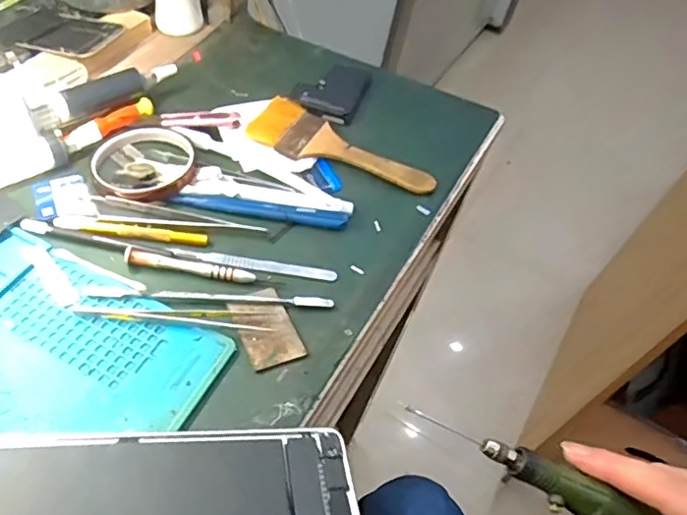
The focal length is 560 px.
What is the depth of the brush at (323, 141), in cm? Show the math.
Edges: (263, 109), (431, 194)
Physical span across the view ~ 15.9 cm
Span in pixels = sqrt((431 - 263)**2 + (194 - 109)**2) = 188 px
Distance = focal length * physical span / span in pixels = 560 * 15.9 / 188 = 47.4 cm
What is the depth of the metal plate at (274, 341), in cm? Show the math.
Edges: (257, 290), (288, 362)
Physical span across the view ~ 5.3 cm
Span in pixels = sqrt((288 - 257)**2 + (362 - 290)**2) = 78 px
Distance = focal length * physical span / span in pixels = 560 * 5.3 / 78 = 38.1 cm
